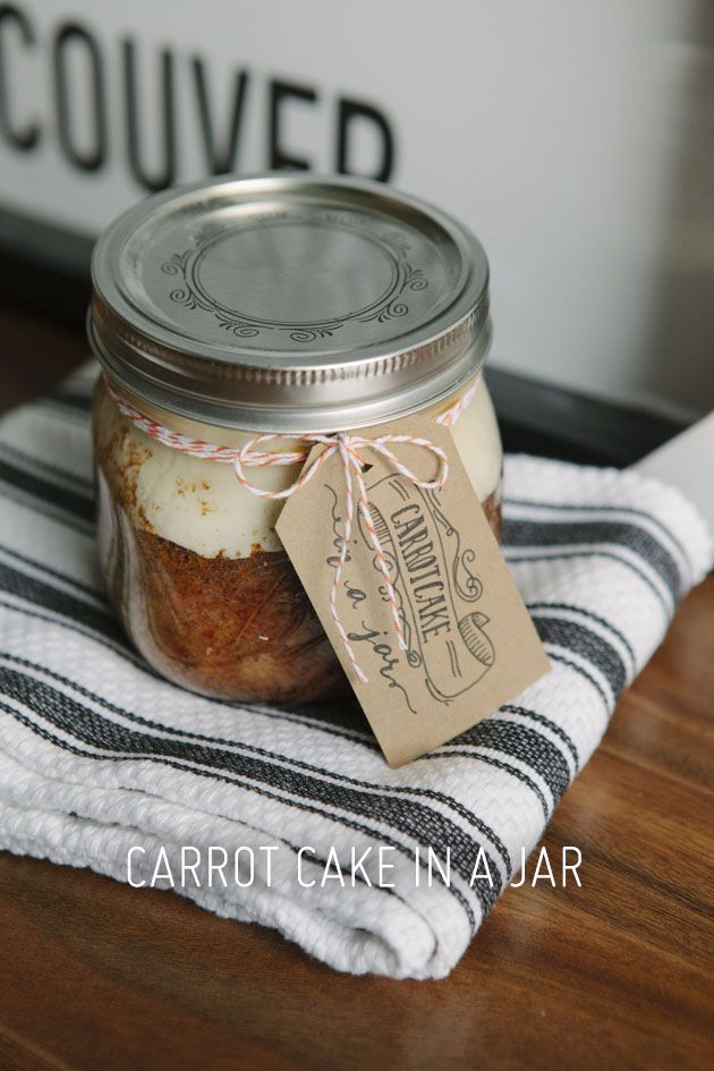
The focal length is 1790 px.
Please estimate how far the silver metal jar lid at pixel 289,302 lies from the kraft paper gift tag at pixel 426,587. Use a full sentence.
Going straight from the silver metal jar lid at pixel 289,302 to the kraft paper gift tag at pixel 426,587 covers 0.068 metres.
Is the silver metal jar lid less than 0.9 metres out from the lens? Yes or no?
yes
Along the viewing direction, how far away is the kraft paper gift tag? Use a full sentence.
The kraft paper gift tag sits 0.388 metres from the camera.
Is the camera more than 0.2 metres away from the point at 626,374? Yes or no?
yes
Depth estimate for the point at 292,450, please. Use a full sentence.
The image puts the point at 292,450 at a depth of 0.371 metres.
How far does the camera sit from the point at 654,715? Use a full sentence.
The depth at the point at 654,715 is 0.434 metres.
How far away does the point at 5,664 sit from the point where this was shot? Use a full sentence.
In this image, the depth of the point at 5,664 is roughly 0.411 metres.
